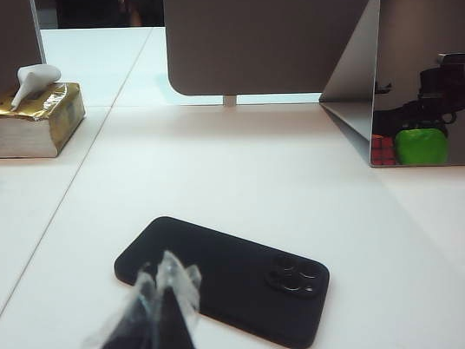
> Lateral shift needed to align the end effector with the black phone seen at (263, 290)?
Right: 5.9 cm
> Tell me how much farther the gripper must advance to line up with the black phone.
Approximately 14.0 cm
